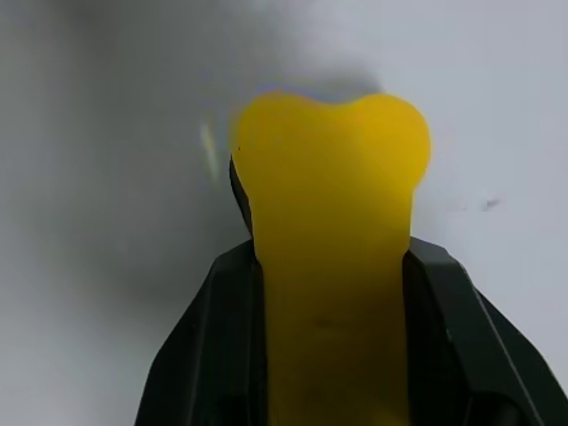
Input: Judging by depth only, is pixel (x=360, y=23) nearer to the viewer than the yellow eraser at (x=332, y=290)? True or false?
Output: false
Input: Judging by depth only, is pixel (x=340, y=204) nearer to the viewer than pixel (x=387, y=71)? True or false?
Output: true
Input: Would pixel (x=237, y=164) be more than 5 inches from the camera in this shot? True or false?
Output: false
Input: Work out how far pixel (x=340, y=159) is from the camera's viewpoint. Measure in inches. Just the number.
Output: 3.2
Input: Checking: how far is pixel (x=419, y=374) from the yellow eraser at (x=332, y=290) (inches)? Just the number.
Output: 0.7
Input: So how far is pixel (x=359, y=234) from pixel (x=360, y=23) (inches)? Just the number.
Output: 1.9
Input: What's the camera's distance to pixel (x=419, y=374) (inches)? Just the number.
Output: 3.0
